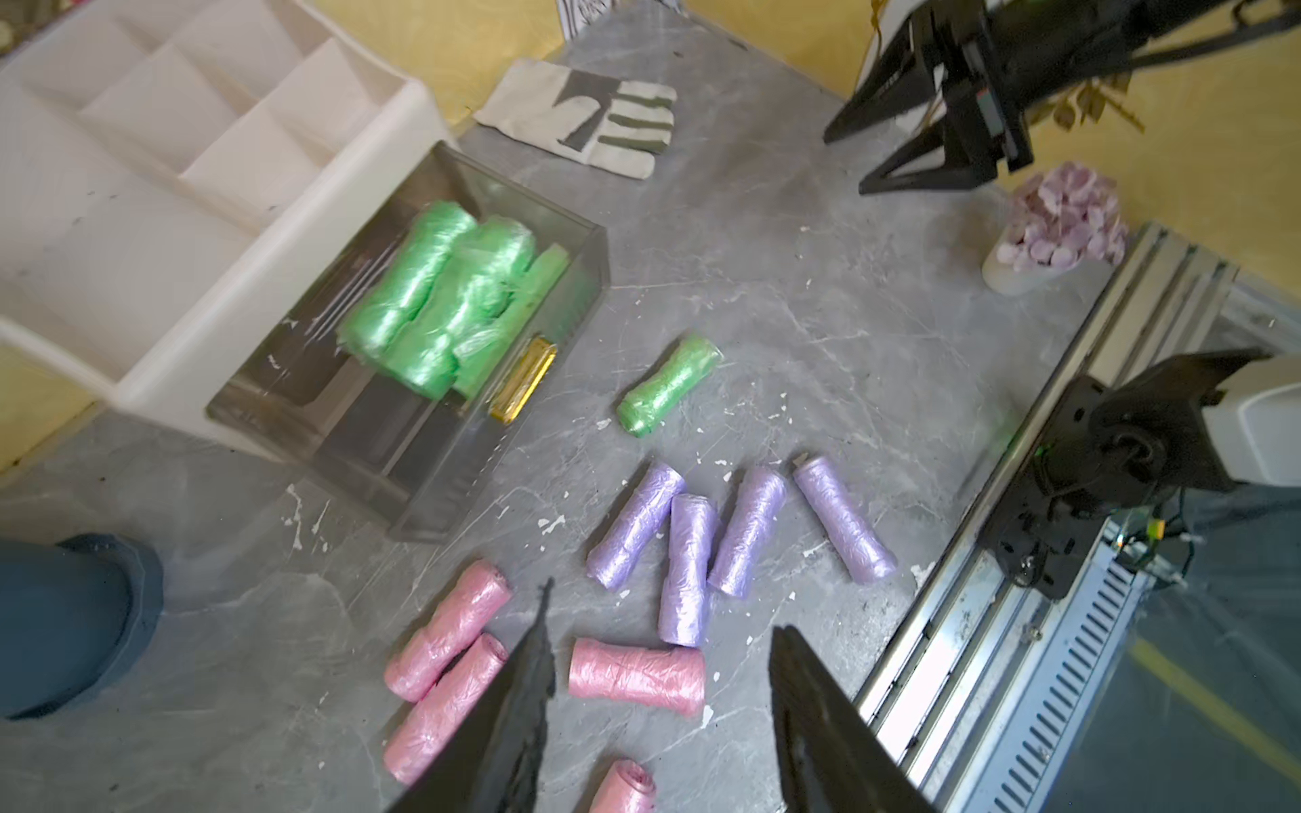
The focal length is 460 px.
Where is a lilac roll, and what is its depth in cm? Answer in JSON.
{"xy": [869, 560], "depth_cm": 36.1}
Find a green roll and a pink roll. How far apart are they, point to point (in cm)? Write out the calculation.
Green roll: pixel (644, 408), depth: about 41.0 cm
Pink roll: pixel (481, 594), depth: about 36.2 cm
Difference in the image plane: about 18.9 cm
Depth difference = 41.0 - 36.2 = 4.8 cm
Straight-line distance = sqrt(difference in the image plane^2 + depth difference^2) = sqrt(18.9^2 + 4.8^2) = 19.5 cm
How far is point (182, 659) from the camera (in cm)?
38.5
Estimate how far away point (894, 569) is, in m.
0.359
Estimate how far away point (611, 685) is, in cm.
34.0
